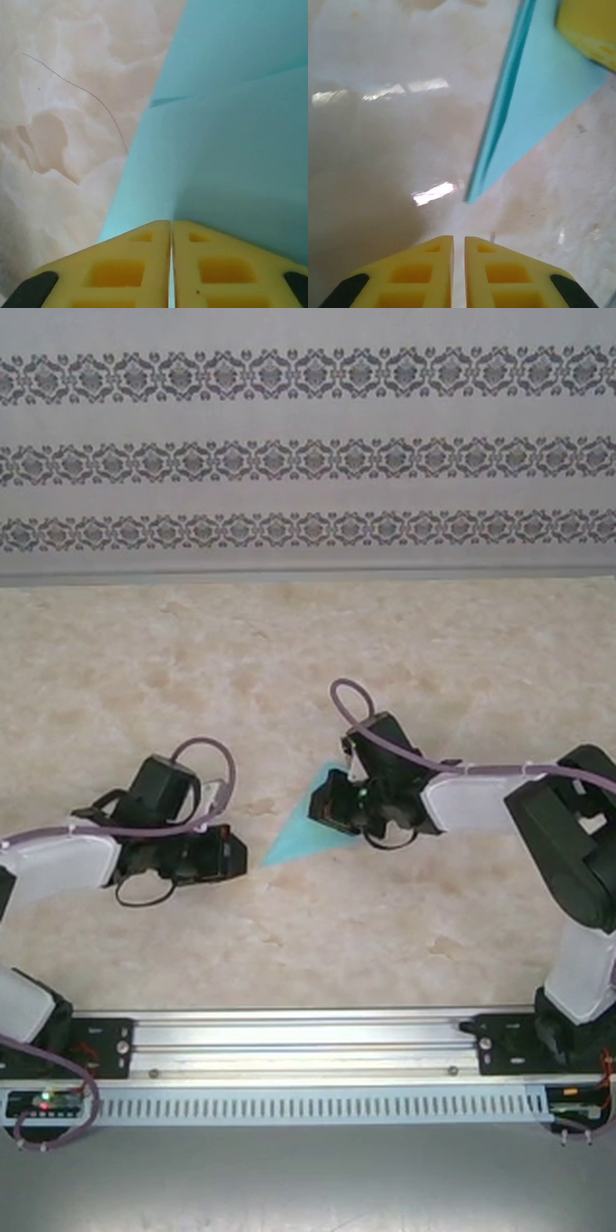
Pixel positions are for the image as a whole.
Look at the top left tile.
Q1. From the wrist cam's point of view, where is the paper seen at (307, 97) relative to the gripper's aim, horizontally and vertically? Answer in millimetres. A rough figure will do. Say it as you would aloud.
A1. right by twenty-six millimetres, up by forty-six millimetres

